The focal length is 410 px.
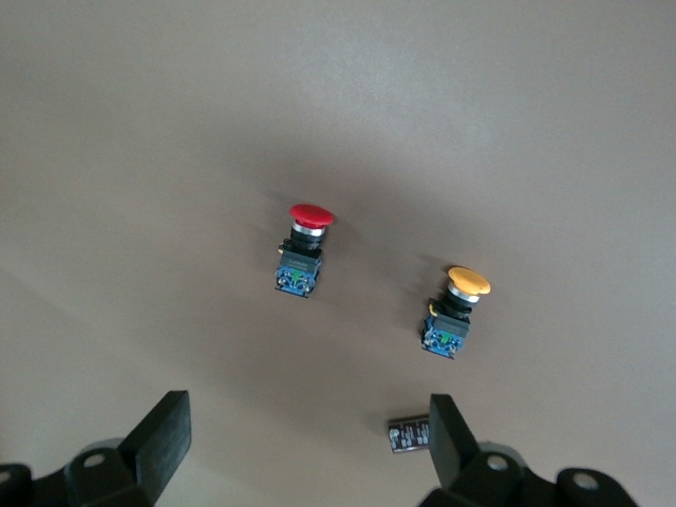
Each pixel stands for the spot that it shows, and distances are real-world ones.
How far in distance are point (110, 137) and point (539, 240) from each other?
0.40 metres

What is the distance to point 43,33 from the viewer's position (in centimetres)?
34.7

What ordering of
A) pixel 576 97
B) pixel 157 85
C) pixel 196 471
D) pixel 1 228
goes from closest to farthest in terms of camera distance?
pixel 576 97, pixel 157 85, pixel 1 228, pixel 196 471

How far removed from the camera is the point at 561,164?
34.4 centimetres

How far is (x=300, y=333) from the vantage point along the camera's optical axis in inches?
16.25

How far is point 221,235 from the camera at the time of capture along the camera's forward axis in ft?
1.27

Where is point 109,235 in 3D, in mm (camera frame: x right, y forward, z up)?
(-227, 398, 20)

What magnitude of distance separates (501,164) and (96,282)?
0.41m

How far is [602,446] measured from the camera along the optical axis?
16.69 inches

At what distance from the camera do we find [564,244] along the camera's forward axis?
36.4cm

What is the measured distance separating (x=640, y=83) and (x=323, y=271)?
30.4 cm

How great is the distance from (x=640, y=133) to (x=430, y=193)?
17.6 centimetres

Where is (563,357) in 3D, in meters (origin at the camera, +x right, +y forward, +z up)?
(0.218, 0.397, -0.100)

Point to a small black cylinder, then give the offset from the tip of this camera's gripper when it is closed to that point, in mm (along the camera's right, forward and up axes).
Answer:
(411,434), offset (83, 251, -123)

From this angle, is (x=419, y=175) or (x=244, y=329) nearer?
(x=419, y=175)

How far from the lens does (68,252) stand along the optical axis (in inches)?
16.05

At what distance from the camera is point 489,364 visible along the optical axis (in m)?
0.41

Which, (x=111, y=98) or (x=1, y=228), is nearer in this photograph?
(x=111, y=98)
